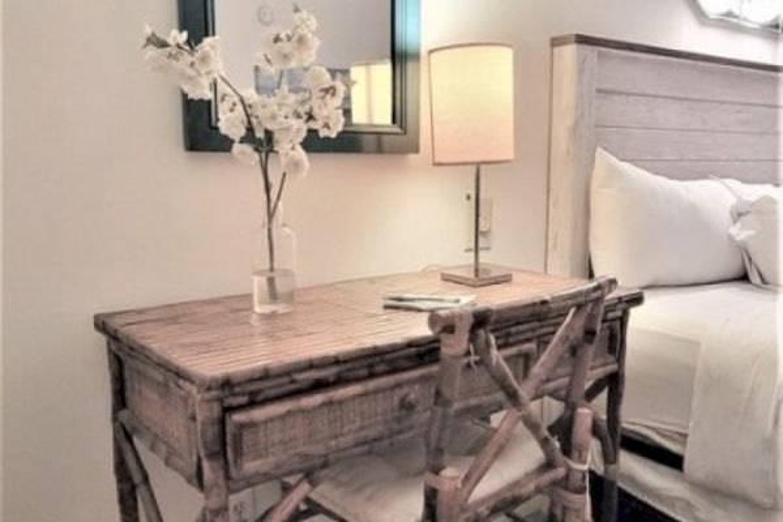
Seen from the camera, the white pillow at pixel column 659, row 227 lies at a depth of 279cm.
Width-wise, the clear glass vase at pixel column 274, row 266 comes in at 8cm.
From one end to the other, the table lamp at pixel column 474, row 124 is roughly 53cm.
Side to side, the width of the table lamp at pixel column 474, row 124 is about 18cm.
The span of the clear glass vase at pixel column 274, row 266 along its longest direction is 22cm.
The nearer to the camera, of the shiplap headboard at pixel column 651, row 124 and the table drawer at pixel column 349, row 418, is the table drawer.
